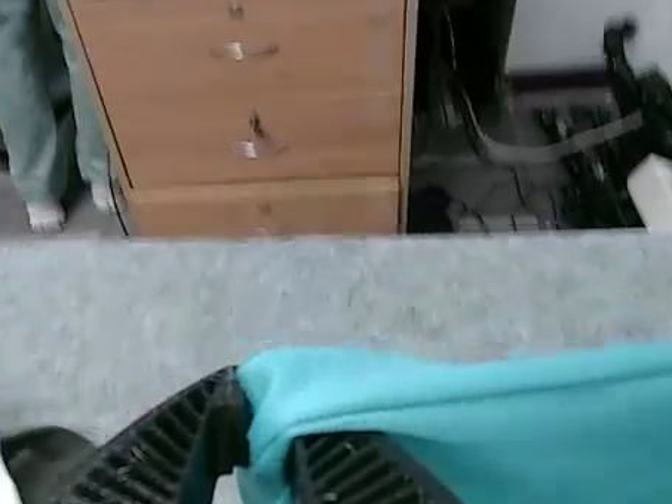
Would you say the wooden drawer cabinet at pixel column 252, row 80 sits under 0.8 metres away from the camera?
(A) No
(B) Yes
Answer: A
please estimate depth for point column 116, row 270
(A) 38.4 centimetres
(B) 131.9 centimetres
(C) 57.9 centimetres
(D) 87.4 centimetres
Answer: A
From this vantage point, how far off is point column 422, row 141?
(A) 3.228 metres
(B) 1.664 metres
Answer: B
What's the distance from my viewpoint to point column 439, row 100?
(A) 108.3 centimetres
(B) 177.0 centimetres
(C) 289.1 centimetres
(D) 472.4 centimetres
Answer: B
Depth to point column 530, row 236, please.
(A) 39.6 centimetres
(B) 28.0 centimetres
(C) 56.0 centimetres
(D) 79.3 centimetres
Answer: A
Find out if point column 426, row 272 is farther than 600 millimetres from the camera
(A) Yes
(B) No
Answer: B
